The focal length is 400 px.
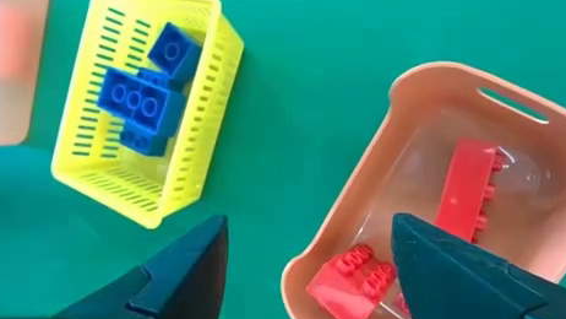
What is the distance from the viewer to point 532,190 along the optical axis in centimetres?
22.0

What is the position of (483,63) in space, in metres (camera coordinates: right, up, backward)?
(0.119, 0.057, -0.239)

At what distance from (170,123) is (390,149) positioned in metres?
0.157

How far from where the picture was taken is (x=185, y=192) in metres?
0.285

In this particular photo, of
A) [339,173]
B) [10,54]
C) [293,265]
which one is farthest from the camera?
[10,54]

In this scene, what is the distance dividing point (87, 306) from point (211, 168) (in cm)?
25.5

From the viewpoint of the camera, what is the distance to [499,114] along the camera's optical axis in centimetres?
21.1

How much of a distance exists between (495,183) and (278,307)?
16.6 centimetres

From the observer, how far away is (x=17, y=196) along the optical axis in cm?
41.4

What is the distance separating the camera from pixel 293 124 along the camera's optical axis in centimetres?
28.7

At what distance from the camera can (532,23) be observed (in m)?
0.229

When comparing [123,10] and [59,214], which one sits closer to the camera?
[123,10]

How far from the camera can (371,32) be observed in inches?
10.52

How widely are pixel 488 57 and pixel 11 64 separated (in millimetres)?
404

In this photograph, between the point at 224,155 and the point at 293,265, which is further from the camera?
the point at 224,155

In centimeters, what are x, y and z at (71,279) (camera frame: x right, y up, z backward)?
(-20.1, -11.4, -37.4)

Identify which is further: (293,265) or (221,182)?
(221,182)

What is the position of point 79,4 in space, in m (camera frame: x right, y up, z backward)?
(-0.197, 0.149, -0.386)

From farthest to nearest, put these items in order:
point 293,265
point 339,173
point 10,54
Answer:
point 10,54 → point 339,173 → point 293,265

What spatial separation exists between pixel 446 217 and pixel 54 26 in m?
0.401

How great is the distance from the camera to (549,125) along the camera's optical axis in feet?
0.619

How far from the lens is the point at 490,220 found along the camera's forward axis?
0.228m

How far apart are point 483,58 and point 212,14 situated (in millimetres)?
165
